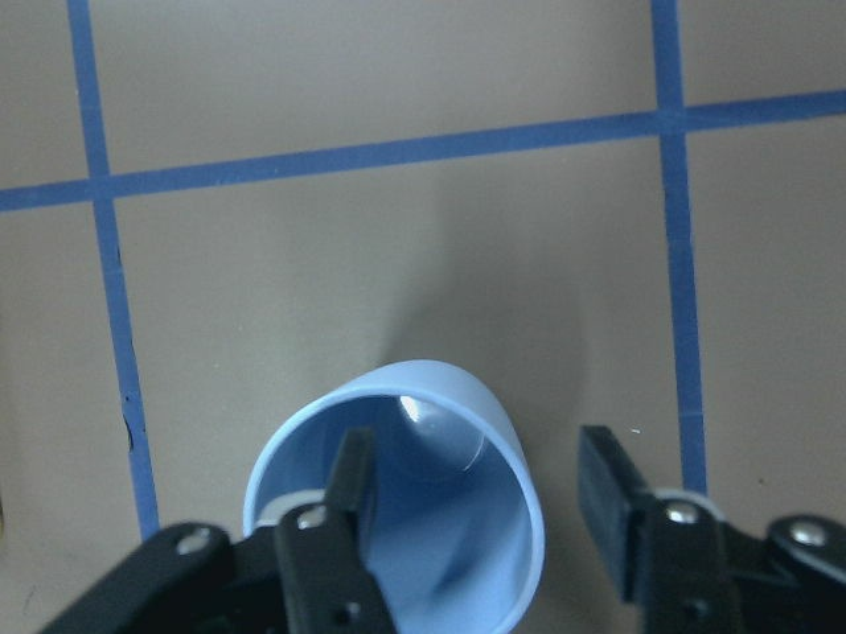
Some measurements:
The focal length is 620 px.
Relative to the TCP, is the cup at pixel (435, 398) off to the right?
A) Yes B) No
B
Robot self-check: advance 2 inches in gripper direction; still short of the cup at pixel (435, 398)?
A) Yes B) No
B
